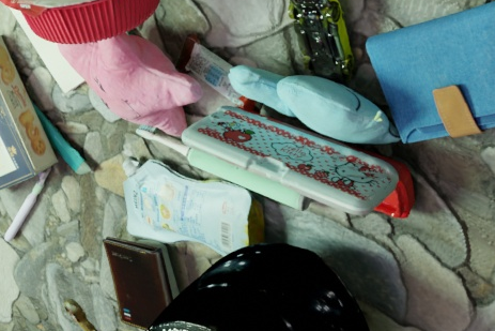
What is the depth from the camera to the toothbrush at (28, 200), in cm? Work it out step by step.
Edge pixels: (50, 167), (7, 242)
Actual size parallel to the image plane ~ 11.9 cm
Size in pixels = sqrt((50 - 7)**2 + (242 - 167)**2) = 86 px
Focal length ~ 980 px
Depth = focal length * actual size / size in pixels = 980 * 11.9 / 86 = 135.6 cm
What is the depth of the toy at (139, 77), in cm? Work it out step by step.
Edge pixels: (76, 44), (179, 135)
Actual size parallel to the image plane ~ 14.8 cm
Size in pixels = sqrt((179 - 76)**2 + (135 - 44)**2) = 137 px
Depth = focal length * actual size / size in pixels = 980 * 14.8 / 137 = 105.9 cm
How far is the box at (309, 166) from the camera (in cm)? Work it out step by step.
Edge pixels: (199, 121), (403, 196)
Actual size parallel to the image plane ~ 20.9 cm
Size in pixels = sqrt((403 - 199)**2 + (196 - 121)**2) = 217 px
Depth = focal length * actual size / size in pixels = 980 * 20.9 / 217 = 94.4 cm
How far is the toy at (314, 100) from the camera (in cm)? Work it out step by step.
Edge pixels: (230, 68), (399, 141)
Actual size parallel to the image plane ~ 17.2 cm
Size in pixels = sqrt((399 - 230)**2 + (141 - 68)**2) = 184 px
Depth = focal length * actual size / size in pixels = 980 * 17.2 / 184 = 91.6 cm
